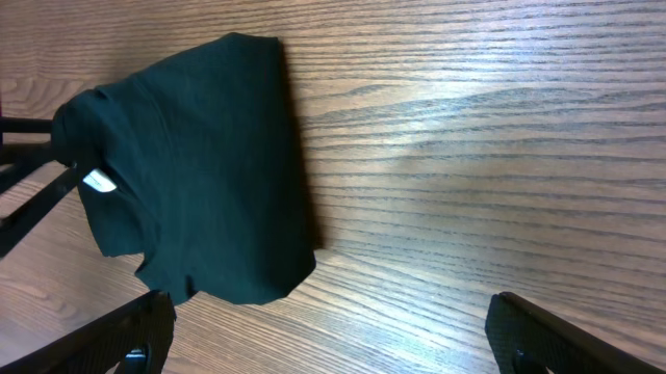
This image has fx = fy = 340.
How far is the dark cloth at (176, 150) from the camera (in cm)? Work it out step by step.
True size ≈ 16.1 cm
Edge pixels: (160, 61), (201, 290)
Apparent size = √((201 − 160)² + (290 − 61)²) = 233 px
Depth = focal length × true size ÷ apparent size = 340 × 16.1 ÷ 233 = 23.5 cm
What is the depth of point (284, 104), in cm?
24.2
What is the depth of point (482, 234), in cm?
20.6
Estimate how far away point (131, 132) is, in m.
0.224
